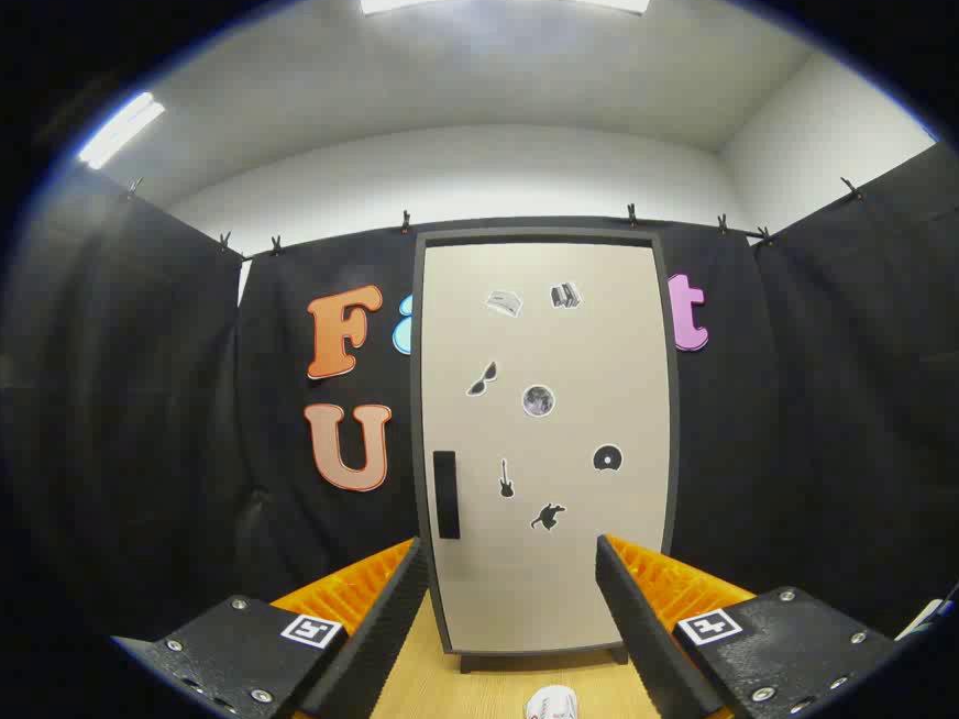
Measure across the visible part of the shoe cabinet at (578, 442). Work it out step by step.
True size ≈ 33.8 cm
Endpoints: (423, 442), (671, 442)
Size in the image = 671 - 423 = 248 px
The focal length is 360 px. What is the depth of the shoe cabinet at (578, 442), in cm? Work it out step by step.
Distance = focal length * true size / size in the image = 360 * 33.8 / 248 = 49.1 cm
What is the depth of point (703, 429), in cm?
102.4
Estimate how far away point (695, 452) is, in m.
1.018
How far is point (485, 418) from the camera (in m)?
0.465
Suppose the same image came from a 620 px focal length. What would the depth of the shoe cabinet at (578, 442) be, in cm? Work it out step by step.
Distance = focal length * true size / size in the image = 620 * 33.8 / 248 = 84.5 cm
